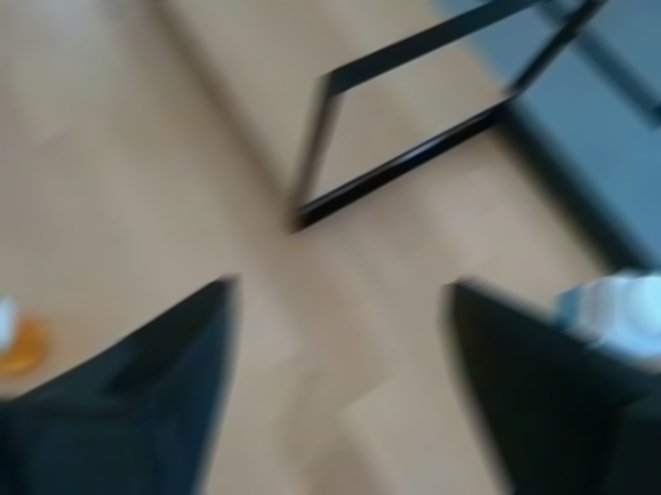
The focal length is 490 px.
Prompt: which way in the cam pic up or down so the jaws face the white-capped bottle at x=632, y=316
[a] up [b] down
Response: b

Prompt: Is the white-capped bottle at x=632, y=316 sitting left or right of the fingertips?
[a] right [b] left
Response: a

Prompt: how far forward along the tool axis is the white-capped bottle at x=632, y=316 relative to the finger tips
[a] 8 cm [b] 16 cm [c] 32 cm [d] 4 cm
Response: b

